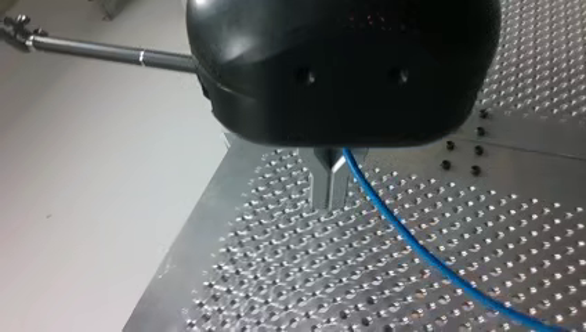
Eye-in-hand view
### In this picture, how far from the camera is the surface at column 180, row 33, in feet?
6.4 feet

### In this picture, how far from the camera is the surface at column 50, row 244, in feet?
4.4 feet

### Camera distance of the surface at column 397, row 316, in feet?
1.2 feet

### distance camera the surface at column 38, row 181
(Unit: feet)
5.0 feet

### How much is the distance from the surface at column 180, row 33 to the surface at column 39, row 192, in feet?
3.1 feet

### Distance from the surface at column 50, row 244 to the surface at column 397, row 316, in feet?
4.3 feet

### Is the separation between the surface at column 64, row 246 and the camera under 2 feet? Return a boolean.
false

